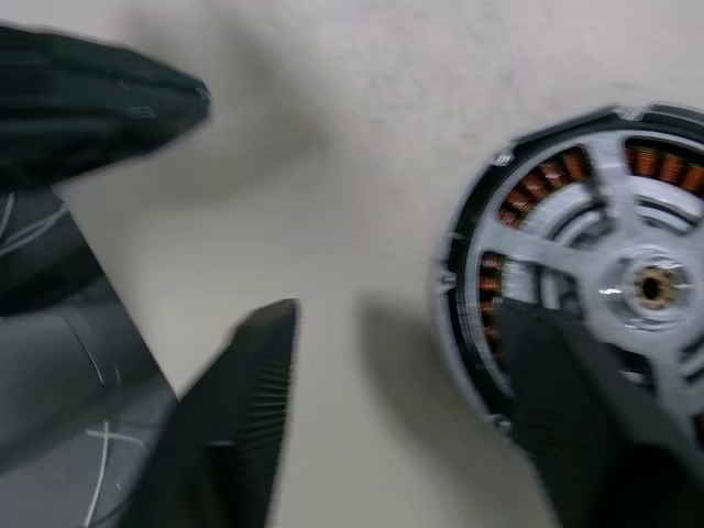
more distant: the spoked rotor at column 616, row 276 or the spot at pixel column 433, row 85:
The spot at pixel column 433, row 85.
deeper of the spot at pixel column 388, row 257 and the spot at pixel column 669, row 277:
The spot at pixel column 388, row 257.
the spoked rotor at column 616, row 276 to the spot at pixel column 433, row 85 dist:
8.4 cm.
estimated depth of the spot at pixel column 563, row 219:
11.2 cm.
depth at the spot at pixel column 338, row 475:
12.3 cm.
depth at the spot at pixel column 345, row 190:
14.1 cm.
range the spot at pixel column 563, row 219 to the spot at pixel column 320, row 288:
7.1 cm.
the spot at pixel column 320, row 288 z distance from camera:
13.6 cm.
